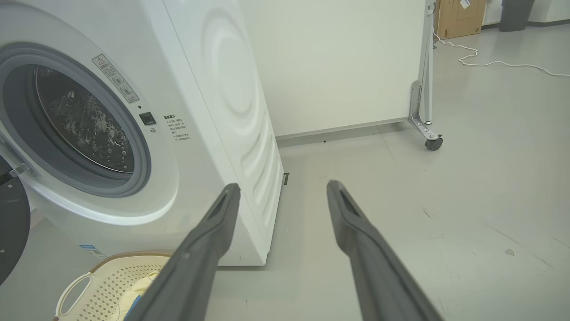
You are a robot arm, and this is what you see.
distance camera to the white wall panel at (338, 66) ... 34.3 inches
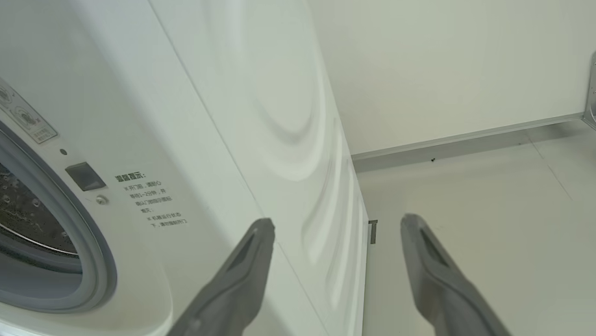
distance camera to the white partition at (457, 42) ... 27.1 inches
